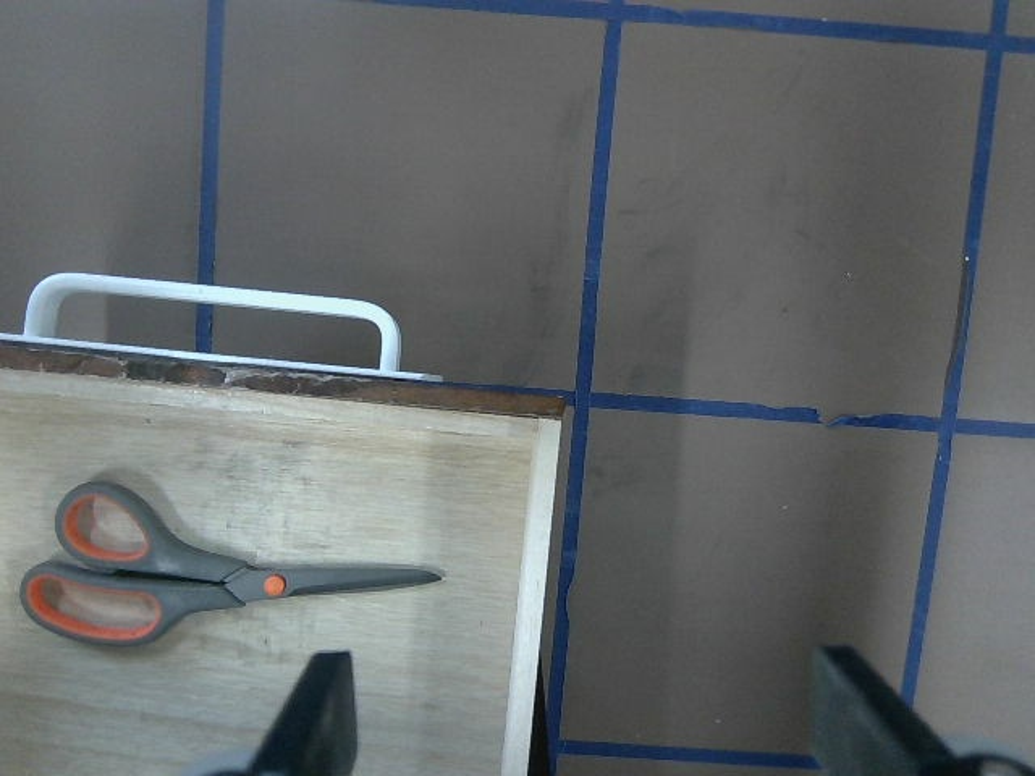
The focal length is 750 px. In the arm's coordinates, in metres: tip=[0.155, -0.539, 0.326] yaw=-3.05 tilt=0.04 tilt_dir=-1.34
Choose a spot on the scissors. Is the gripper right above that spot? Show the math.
Scissors: at (146, 577)
Where the gripper would land: (551, 495)
Gap right in the picture: about -0.199 m
Gap up in the picture: about -0.044 m
Picture right, in the arm's axes = (cos(yaw), sin(yaw)) = (cos(-3.05), sin(-3.05)) = (-0.996, -0.091)
Picture up, in the arm's axes = (-sin(yaw), cos(yaw)) = (0.091, -0.996)
Move = gap right * picture right + gap up * picture up = -0.199 * (-0.996, -0.091) + (-0.044) * (0.091, -0.996) = (0.194, 0.062) m
New position = tip + move = (0.155, -0.539) + (0.194, 0.062) = (0.349, -0.477) m
Length of the move = sqrt(0.194^2 + 0.062^2) = 0.204 m
Lined up (within 0.02 m)? 0.204 >= 0.02, so no
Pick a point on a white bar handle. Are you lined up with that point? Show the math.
White bar handle: at (55, 290)
Where the gripper would land: (551, 495)
Gap right in the picture: about -0.222 m
Gap up in the picture: about 0.096 m
Picture right, in the arm's axes = (cos(yaw), sin(yaw)) = (cos(-3.05), sin(-3.05)) = (-0.996, -0.091)
Picture up, in the arm's axes = (-sin(yaw), cos(yaw)) = (0.091, -0.996)
Move = gap right * picture right + gap up * picture up = -0.222 * (-0.996, -0.091) + 0.096 * (0.091, -0.996) = (0.230, -0.075) m
New position = tip + move = (0.155, -0.539) + (0.230, -0.075) = (0.385, -0.614) m
Length of the move = sqrt(0.230^2 + (-0.075)^2) = 0.242 m
Lined up (within 0.02 m)? 0.242 >= 0.02, so no
